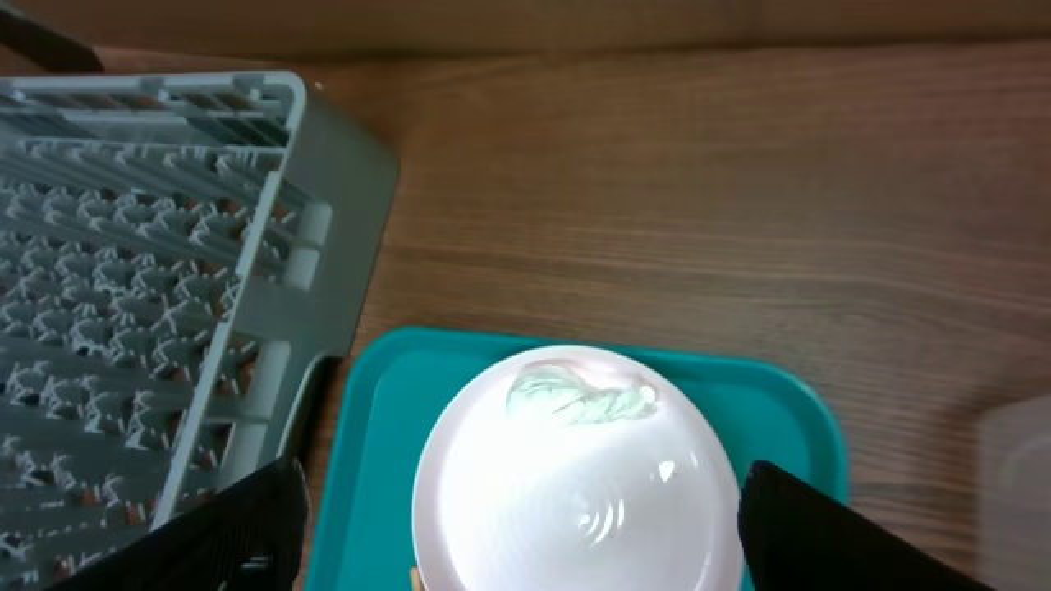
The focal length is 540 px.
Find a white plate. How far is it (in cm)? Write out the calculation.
Pixel: (575, 508)
Edges: (419, 468), (731, 468)
Span in the image = 731 − 419 = 312 px
Actual span ≈ 18.0 cm
Distance = focal length × actual span ÷ span in the image = 540 × 18.0 ÷ 312 = 31.2 cm
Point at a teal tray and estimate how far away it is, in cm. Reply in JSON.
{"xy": [767, 416], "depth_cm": 29.3}
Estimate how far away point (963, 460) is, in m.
0.263
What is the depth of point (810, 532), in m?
0.072
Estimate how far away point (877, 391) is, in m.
0.282
